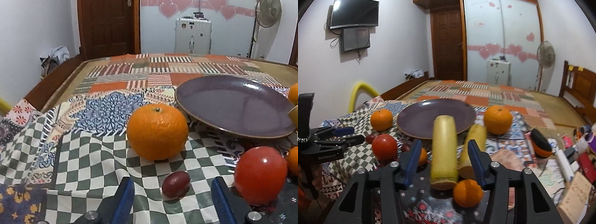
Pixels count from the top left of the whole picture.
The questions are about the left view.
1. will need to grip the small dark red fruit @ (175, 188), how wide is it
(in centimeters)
2.5 cm
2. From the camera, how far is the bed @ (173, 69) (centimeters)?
96.9 cm
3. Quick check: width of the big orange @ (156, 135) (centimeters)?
6.2 cm
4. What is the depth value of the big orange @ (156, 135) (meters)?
0.162 m
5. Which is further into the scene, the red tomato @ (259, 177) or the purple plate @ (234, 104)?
The purple plate
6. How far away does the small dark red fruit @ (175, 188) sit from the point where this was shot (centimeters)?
14.6 cm
